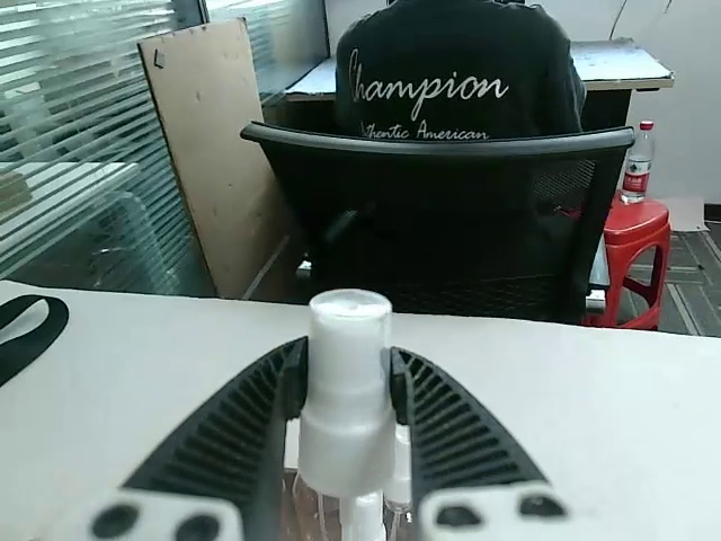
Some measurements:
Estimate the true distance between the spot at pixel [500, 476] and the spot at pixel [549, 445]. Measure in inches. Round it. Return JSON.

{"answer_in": 15}

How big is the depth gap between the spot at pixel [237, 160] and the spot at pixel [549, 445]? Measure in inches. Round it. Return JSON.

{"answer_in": 35}

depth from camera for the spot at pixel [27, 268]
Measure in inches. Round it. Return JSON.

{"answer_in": 34}

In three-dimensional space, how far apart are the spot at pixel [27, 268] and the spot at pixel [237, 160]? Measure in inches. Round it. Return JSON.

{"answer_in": 24}

